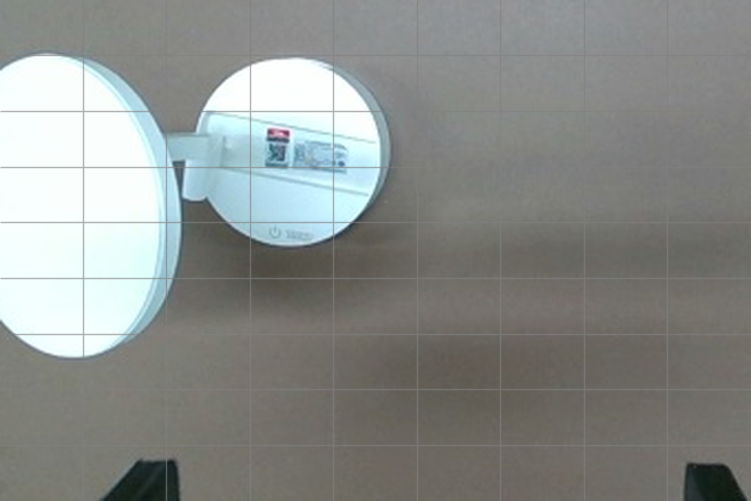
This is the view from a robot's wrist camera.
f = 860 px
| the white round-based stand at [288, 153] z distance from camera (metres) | 0.535 |
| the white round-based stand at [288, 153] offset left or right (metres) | 0.115 to the left |
